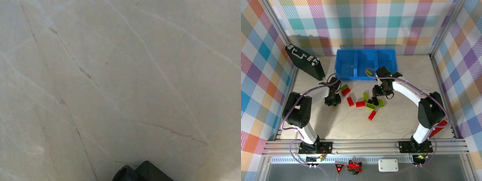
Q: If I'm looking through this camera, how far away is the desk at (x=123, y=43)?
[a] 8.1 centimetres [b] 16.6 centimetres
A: a
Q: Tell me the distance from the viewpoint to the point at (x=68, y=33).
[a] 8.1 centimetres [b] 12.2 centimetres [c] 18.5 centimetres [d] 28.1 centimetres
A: a
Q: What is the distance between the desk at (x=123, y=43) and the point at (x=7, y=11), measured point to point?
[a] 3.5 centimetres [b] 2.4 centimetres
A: a
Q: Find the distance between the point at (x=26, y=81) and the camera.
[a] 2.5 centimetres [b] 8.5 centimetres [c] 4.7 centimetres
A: b
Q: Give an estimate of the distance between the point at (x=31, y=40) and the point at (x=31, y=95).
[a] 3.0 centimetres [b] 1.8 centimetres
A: b
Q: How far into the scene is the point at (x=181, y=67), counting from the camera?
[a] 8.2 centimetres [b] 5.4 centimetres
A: a
